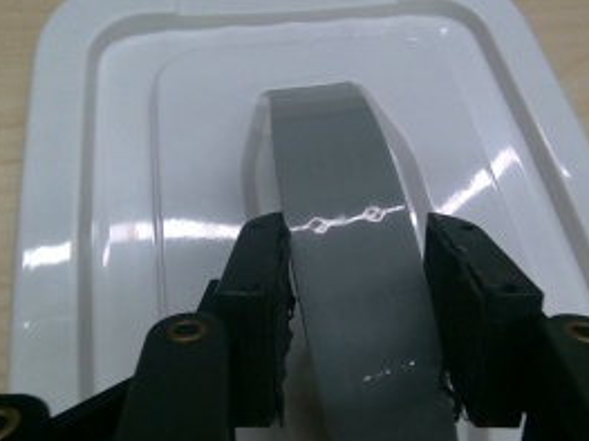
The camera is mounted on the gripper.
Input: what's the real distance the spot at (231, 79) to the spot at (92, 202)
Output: Approx. 5.9 cm
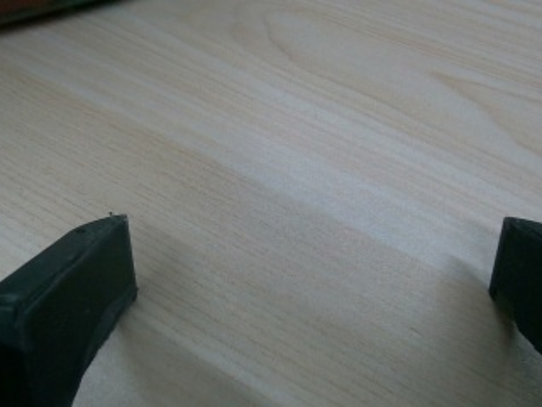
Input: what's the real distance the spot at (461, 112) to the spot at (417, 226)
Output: Approx. 4.8 cm
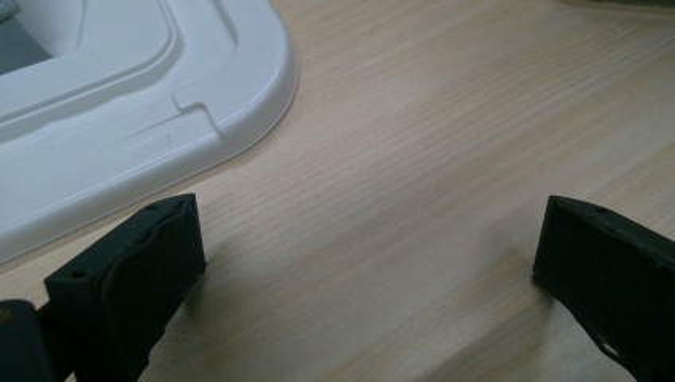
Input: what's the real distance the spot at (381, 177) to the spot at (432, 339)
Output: Approx. 5.2 cm
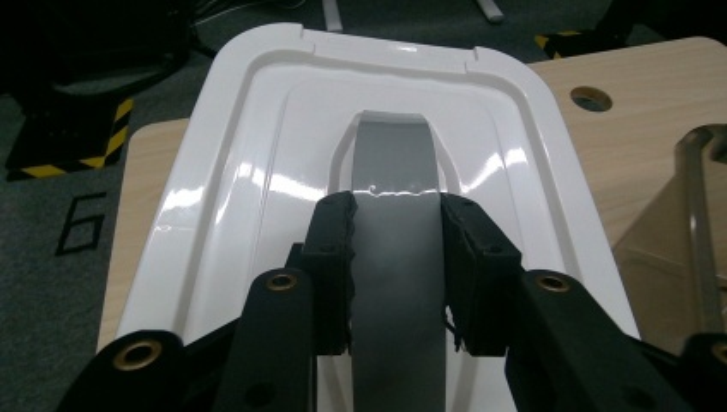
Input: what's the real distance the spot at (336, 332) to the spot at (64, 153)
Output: Approx. 161.8 cm
